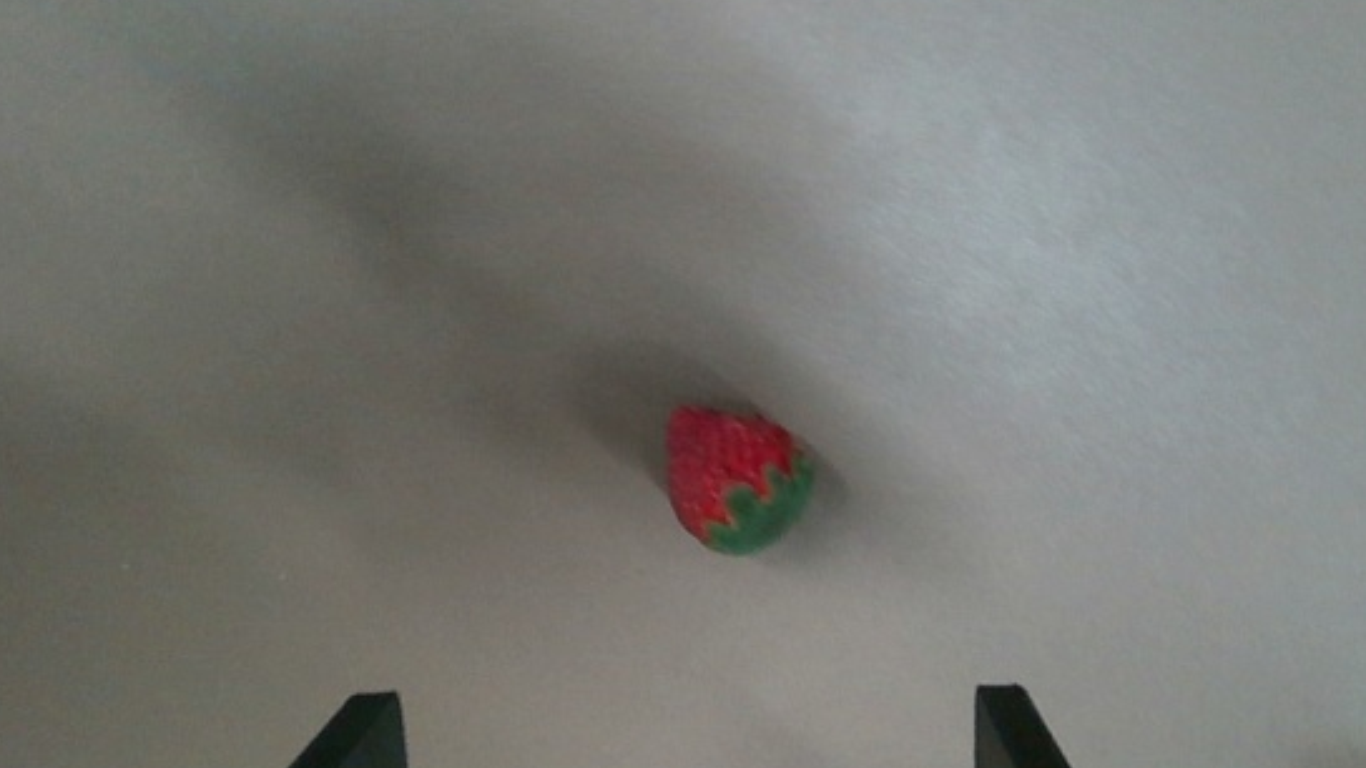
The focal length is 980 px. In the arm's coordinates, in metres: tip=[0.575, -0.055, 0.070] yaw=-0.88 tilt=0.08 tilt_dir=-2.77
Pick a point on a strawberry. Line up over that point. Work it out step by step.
Strawberry: pixel (736, 483)
Where the gripper would land: (716, 557)
Offset right in the picture ≈ 0.005 m
Offset up in the picture ≈ 0.025 m
Picture right, in the arm's axes = (cos(yaw), sin(yaw)) = (cos(-0.88), sin(-0.88)) = (0.637, -0.771)
Picture up, in the arm's axes = (-sin(yaw), cos(yaw)) = (0.771, 0.637)
Move = offset right · picture right + offset up · picture up = 0.005 · (0.637, -0.771) + 0.025 · (0.771, 0.637) = (0.022, 0.012) m
Target = tip + move = (0.575, -0.055) + (0.022, 0.012) = (0.597, -0.043) m
Distance to move = √(0.022² + 0.012²) = 0.025 m
Lined up before moving (within 0.02 m)? 0.025 ≥ 0.02, so no
